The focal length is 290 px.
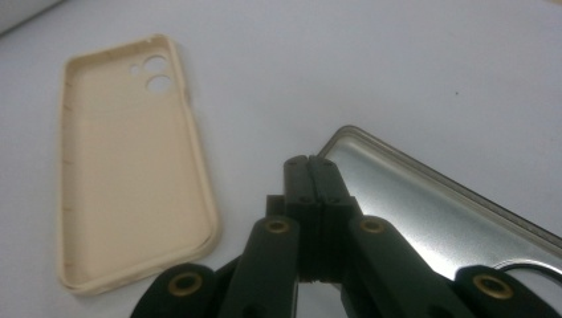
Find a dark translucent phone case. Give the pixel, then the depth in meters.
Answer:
(424, 199), 0.157 meters

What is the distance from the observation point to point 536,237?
0.143 meters

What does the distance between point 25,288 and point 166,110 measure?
0.395 feet

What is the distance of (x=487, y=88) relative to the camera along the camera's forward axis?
0.189 m

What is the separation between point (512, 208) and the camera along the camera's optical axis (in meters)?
0.151

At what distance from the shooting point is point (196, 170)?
0.561ft

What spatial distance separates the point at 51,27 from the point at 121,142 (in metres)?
0.145

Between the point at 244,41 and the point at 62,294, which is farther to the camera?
the point at 244,41

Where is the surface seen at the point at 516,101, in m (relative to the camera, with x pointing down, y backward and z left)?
(-0.037, -0.183, -0.151)

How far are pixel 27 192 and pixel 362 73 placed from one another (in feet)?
0.736

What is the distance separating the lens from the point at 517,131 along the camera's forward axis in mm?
172

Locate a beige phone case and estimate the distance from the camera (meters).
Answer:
(125, 159), 0.176 meters

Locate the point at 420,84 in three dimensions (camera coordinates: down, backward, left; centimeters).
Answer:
(-5.0, -19.4, -9.5)

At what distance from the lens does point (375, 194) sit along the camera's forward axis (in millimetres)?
160

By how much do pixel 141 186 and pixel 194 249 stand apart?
0.051 m

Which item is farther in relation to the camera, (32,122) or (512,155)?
(32,122)

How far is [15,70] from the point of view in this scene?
216 mm

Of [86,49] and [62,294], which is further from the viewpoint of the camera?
[86,49]

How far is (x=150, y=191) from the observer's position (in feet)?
0.541
